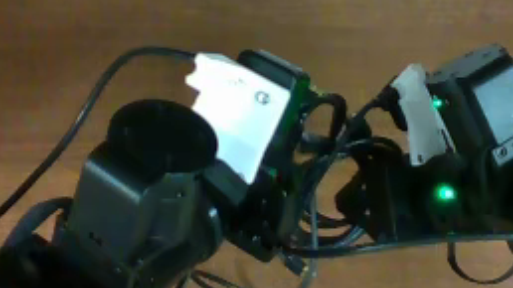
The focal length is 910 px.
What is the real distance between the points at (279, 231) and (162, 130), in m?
0.134
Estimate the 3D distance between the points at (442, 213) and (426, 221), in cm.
2.2
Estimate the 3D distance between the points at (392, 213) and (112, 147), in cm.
28.6
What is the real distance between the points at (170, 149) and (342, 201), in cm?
32.8
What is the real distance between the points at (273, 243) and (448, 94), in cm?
15.2
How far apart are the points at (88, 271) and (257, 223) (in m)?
0.130
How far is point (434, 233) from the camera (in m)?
0.693
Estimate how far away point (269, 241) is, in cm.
57.4
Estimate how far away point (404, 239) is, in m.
0.675
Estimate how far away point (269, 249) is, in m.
0.577
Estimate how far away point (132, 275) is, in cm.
46.0
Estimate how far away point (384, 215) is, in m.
0.694
